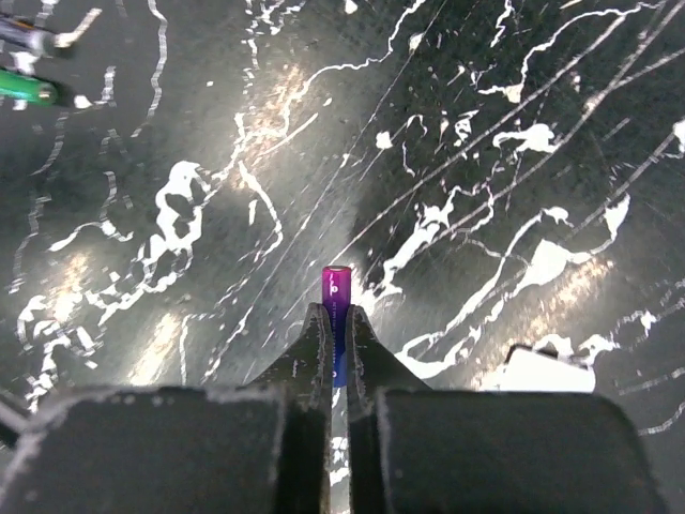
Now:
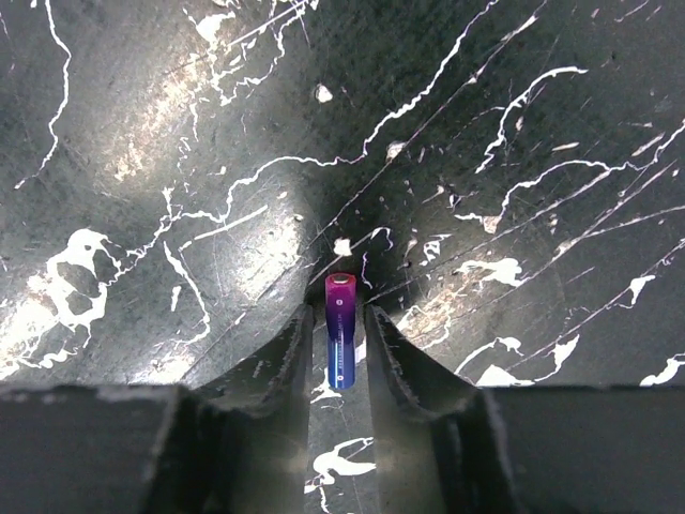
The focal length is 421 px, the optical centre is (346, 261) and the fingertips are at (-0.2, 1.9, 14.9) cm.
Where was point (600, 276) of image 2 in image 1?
[638, 127]
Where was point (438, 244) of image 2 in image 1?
[468, 122]
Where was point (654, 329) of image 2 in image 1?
out of view
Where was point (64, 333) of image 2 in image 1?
[172, 257]
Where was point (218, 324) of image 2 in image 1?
[289, 231]
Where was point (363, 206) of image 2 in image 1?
[396, 98]
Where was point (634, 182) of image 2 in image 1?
[652, 21]
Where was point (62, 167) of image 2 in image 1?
[164, 112]
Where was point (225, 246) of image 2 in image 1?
[287, 157]
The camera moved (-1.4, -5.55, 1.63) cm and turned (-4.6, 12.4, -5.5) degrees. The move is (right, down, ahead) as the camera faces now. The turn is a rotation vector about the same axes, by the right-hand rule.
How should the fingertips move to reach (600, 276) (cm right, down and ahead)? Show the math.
In image 1: (638, 127)
Lens distortion: small
Without the rotation = (638, 127) rotated by (4.6, -12.4, 5.5) degrees = (536, 129)
Parallax in y = 129 - 276 = -147 px
Pixels from centre = 129 - 261 = -132 px
Depth = (focal length × move down - pixels from centre × move ahead) / parallax = (421 × (-5.55) - (-132) × 1.63) / (-147) = (-2336.55 - (-215.16)) / (-147) = -2121.39 / (-147) = 14.4 cm
Right of the camera = (x - centre x) × depth / focal length = (600 - 346) × 14.4 / 421 = 8.7 cm
Down from the camera = (y - centre y) × depth / focal length = (276 - 261) × 14.4 / 421 = 0.5 cm
From the fingertips = (right, down, depth) - fingertips = (8.7, 0.5, 14.4) - (-0.2, 1.9, 14.9) = (8.9, -1.4, -0.5) cm
If I closed now, would that point be between the fingertips? no
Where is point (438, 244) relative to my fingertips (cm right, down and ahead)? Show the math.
In image 1: (468, 122)
Lens distortion: small
Without the rotation = (468, 122) rotated by (4.6, -12.4, 5.5) degrees = (390, 98)
Parallax in y = 98 - 244 = -146 px
Pixels from centre = 98 - 261 = -163 px
Depth = (focal length × move down - pixels from centre × move ahead) / parallax = (421 × (-5.55) - (-163) × 1.63) / (-146) = (-2336.55 - (-265.69)) / (-146) = -2070.86 / (-146) = 14.2 cm
Right of the camera = (x - centre x) × depth / focal length = (438 - 346) × 14.2 / 421 = 3.1 cm
Down from the camera = (y - centre y) × depth / focal length = (244 - 261) × 14.2 / 421 = -0.6 cm
From the fingertips = (right, down, depth) - fingertips = (3.1, -0.6, 14.2) - (-0.2, 1.9, 14.9) = (3.3, -2.5, -0.7) cm
If I closed now, would that point be between the fingertips? no
